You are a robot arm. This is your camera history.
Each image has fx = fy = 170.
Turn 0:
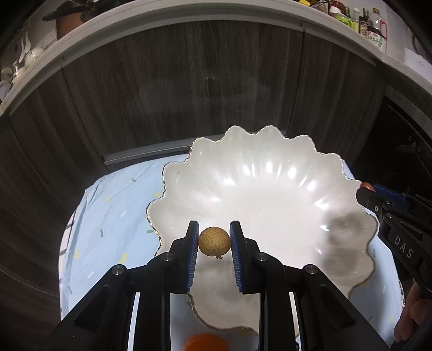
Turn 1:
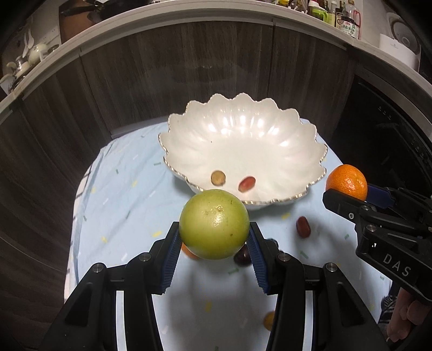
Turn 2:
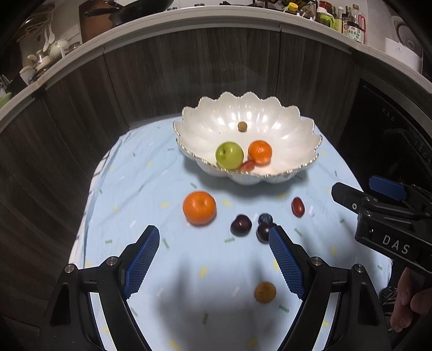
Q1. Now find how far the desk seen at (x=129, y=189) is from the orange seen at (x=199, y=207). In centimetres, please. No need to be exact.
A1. Somewhere around 15 centimeters.

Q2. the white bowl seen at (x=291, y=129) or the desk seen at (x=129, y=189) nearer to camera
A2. It's the desk.

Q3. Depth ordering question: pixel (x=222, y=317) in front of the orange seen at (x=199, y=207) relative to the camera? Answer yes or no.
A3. Yes

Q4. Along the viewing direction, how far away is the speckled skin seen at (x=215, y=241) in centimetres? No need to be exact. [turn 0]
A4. Approximately 10 centimeters.

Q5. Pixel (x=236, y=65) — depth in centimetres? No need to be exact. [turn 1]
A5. About 41 centimeters.

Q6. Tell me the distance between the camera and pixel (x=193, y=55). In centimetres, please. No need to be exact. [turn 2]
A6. It's 41 centimeters away.

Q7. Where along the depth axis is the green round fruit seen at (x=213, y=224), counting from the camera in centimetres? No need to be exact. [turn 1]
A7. It's roughly 9 centimeters from the lens.

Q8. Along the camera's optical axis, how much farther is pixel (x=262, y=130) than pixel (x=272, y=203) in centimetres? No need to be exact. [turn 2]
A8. By about 12 centimeters.

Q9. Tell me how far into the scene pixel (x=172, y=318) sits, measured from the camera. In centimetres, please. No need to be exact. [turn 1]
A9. The camera is 15 centimeters from pixel (x=172, y=318).

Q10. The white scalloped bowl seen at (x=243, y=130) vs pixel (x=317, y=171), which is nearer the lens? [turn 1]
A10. The closer one is pixel (x=317, y=171).

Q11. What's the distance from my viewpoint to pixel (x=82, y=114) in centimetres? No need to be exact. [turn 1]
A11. About 41 centimeters.

